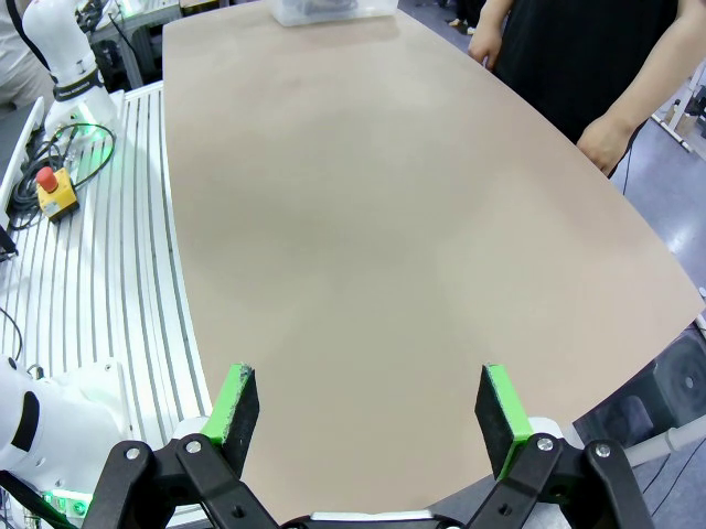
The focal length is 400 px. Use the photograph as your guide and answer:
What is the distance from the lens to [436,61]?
0.690 metres

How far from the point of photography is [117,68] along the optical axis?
2.190 metres

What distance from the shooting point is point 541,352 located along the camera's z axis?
0.360 m

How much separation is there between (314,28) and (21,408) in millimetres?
883

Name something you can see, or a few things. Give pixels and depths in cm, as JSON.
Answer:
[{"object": "desk", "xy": [375, 220], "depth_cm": 44.8}]

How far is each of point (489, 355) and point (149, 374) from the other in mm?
429

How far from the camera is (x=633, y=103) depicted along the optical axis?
1.698 feet

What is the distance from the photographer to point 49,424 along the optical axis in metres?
0.305

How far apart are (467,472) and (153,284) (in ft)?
1.663

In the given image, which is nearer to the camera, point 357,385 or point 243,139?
point 357,385

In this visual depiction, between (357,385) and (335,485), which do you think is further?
(357,385)

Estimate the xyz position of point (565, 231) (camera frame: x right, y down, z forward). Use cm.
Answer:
(26.4, -5.3, 44.7)

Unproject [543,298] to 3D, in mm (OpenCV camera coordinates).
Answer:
(203, 25, 395)

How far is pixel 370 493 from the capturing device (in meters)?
0.289

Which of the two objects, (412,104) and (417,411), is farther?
(412,104)

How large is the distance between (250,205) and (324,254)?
117mm

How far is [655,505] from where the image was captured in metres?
0.916

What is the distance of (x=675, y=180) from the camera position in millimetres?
1962
